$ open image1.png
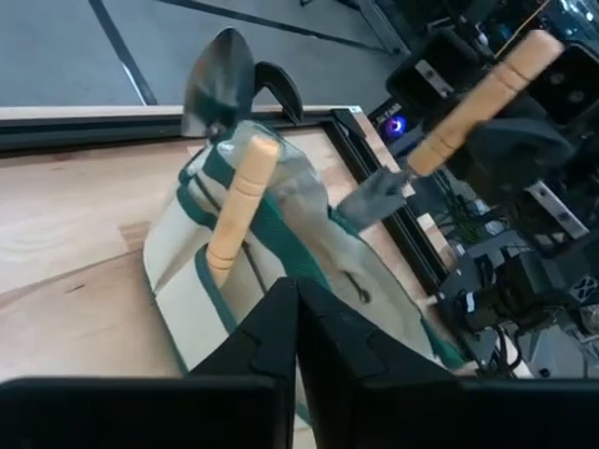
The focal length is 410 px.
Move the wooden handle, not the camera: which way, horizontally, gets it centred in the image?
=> Left
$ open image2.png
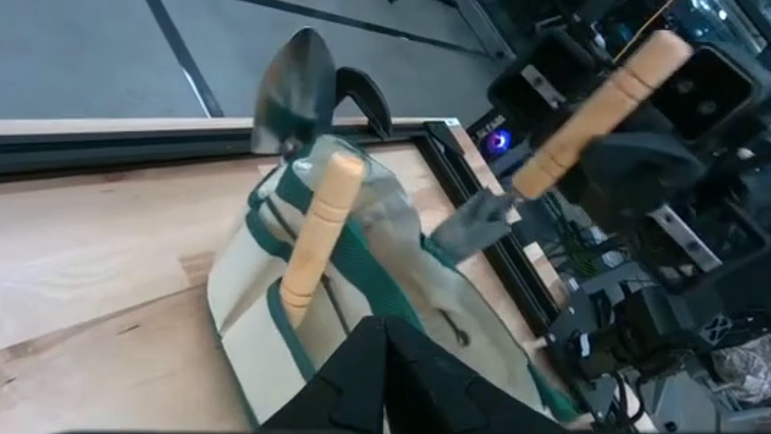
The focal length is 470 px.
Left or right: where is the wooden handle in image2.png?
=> Right
